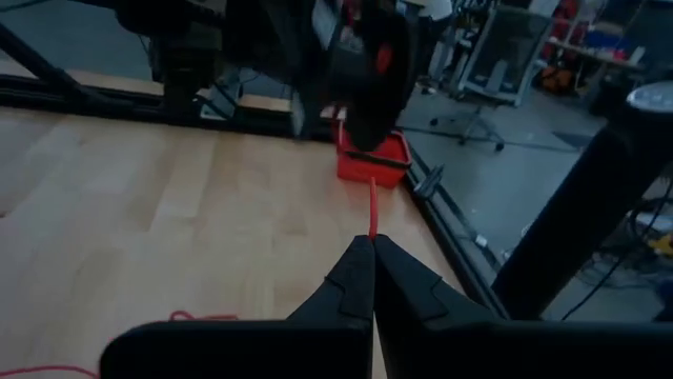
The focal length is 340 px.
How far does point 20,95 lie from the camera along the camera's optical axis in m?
0.484

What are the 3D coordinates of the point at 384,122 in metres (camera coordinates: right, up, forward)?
(0.021, 0.032, 0.159)

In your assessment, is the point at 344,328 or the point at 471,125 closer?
the point at 344,328

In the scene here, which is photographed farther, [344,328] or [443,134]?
[443,134]

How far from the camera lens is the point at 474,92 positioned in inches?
108.98

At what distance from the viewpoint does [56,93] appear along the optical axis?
501 mm

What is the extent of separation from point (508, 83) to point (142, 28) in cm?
297.3

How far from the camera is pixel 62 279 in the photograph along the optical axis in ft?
0.953

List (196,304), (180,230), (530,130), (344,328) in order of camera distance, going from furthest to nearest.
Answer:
(530,130)
(180,230)
(196,304)
(344,328)

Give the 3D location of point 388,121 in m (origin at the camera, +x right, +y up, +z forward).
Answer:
(0.023, 0.032, 0.158)

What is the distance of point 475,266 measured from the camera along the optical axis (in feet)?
1.296

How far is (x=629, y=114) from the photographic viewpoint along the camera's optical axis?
25.04 inches

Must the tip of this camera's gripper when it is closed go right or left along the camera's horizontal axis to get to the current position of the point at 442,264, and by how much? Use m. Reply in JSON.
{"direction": "right", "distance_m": 0.114}

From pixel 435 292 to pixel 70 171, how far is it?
48.2 centimetres

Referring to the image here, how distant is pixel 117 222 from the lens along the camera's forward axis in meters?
0.355

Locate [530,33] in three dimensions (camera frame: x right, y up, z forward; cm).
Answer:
(148.3, 122.5, 261.7)

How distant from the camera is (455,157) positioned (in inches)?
103.41

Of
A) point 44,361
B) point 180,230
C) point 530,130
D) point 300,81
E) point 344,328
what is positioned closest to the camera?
point 344,328

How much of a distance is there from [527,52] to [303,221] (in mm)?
2911

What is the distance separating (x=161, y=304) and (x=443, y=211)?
14.08 inches

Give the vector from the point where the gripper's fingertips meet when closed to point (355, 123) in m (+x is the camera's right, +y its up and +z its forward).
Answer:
(-0.002, 0.053, 0.066)

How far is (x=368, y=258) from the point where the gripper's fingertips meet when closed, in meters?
0.027

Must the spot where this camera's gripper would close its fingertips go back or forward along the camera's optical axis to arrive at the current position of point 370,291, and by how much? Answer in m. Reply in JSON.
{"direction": "back", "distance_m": 0.042}

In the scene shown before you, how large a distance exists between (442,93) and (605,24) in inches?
89.95

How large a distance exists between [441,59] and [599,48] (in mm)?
2180

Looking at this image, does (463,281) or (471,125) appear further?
(471,125)

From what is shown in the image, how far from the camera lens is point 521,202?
226.9 centimetres
